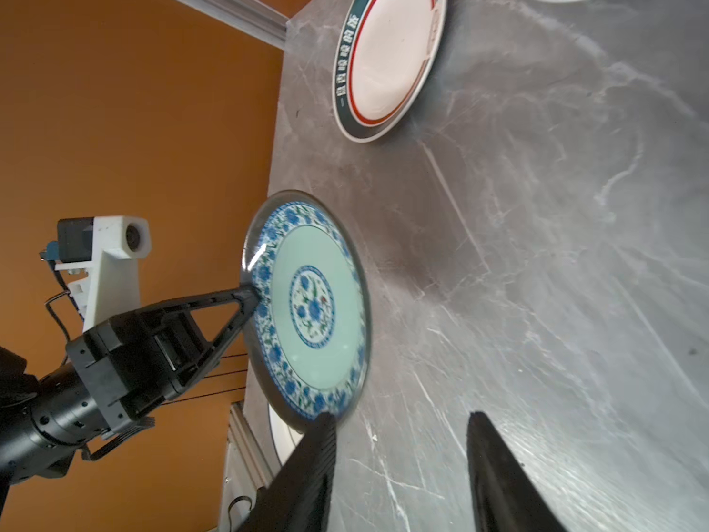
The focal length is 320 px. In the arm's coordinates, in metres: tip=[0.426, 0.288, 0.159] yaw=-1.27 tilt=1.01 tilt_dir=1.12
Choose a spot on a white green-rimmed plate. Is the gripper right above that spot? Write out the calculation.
White green-rimmed plate: pixel (396, 16)
Where the gripper would land: (581, 362)
Error right in the image ≈ -0.149 m
Error up in the image ≈ 0.304 m
Image right, in the arm's axes = (cos(yaw), sin(yaw)) = (cos(-1.27), sin(-1.27)) = (0.296, -0.955)
Image up, in the arm's axes = (-sin(yaw), cos(yaw)) = (0.955, 0.296)
Move = error right · image right + error up · image up = -0.149 · (0.296, -0.955) + 0.304 · (0.955, 0.296) = (0.246, 0.232) m
Target = tip + move = (0.426, 0.288) + (0.246, 0.232) = (0.672, 0.520) m
Distance to move = √(0.246² + 0.232²) = 0.338 m
Lined up (within 0.02 m)? 0.338 ≥ 0.02, so no
